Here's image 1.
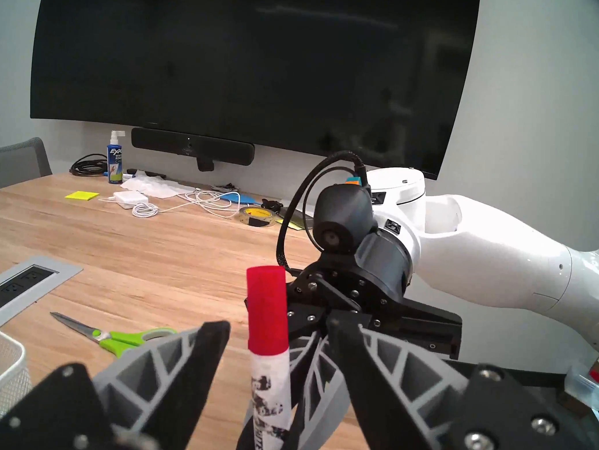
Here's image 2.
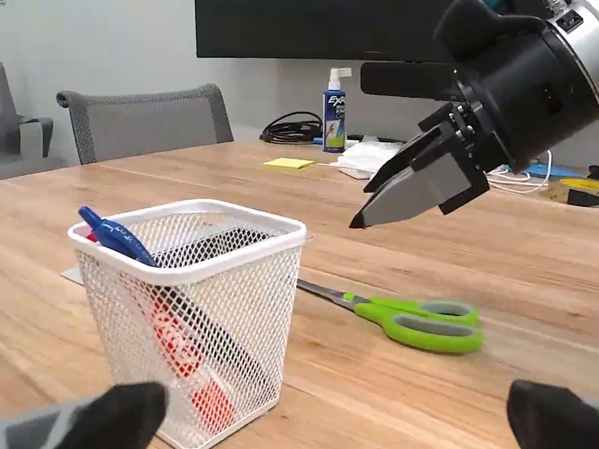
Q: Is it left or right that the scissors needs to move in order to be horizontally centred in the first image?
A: Right
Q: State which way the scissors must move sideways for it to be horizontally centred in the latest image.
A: Left
